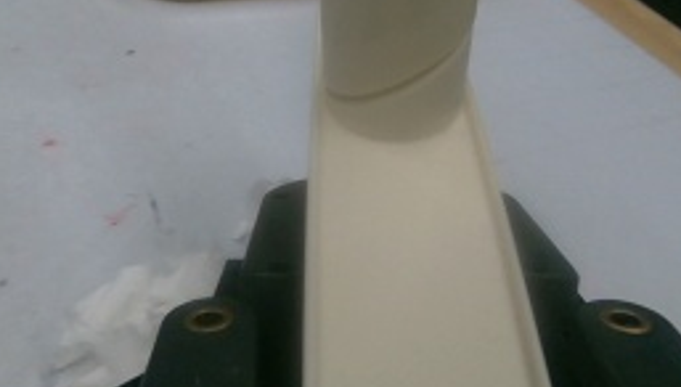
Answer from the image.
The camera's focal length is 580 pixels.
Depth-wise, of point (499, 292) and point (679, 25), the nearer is point (499, 292).
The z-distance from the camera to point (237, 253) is 18.1 centimeters.
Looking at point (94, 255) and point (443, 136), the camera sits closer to point (443, 136).
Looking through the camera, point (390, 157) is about 9.6 centimeters away.
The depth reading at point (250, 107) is 23.3 centimeters.
